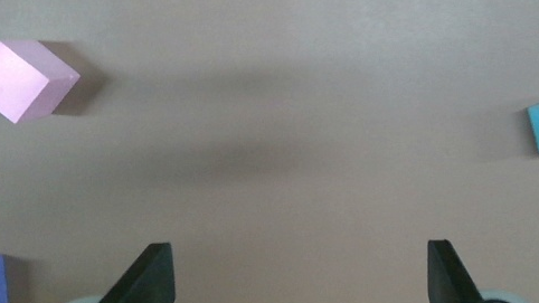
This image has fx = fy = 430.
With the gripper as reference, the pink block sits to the left.
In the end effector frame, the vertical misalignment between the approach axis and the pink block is 3.7 centimetres up.
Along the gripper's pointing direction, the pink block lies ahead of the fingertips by 27.6 centimetres.
